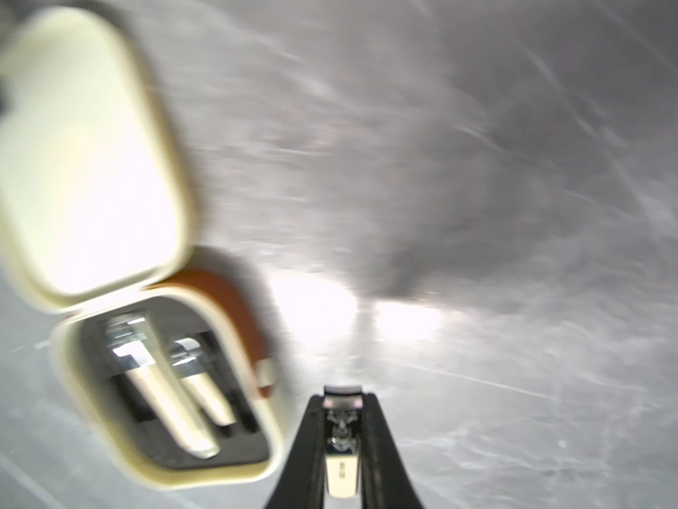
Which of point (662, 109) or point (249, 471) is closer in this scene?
point (662, 109)

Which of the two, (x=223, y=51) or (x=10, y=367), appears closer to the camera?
(x=223, y=51)

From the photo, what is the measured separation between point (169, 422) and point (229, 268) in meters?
0.09

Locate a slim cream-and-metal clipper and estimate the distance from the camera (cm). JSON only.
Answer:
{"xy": [341, 440], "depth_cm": 8.5}

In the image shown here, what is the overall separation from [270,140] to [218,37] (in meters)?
0.04

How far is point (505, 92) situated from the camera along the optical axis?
10.1 centimetres

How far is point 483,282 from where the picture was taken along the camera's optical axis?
12.2cm

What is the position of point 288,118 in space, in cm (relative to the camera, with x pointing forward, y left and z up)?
(11.2, 2.0, 5.0)

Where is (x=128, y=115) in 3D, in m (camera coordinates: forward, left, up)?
(0.118, 0.091, 0.056)

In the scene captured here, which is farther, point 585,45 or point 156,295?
point 156,295

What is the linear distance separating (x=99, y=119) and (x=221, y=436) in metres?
0.15

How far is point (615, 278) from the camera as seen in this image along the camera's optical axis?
0.12 meters

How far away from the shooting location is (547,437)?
13.8 cm

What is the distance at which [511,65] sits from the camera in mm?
99

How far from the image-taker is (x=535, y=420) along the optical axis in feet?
0.45

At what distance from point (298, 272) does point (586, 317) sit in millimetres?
121

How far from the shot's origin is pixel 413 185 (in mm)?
114

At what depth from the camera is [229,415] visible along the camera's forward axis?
14.6cm
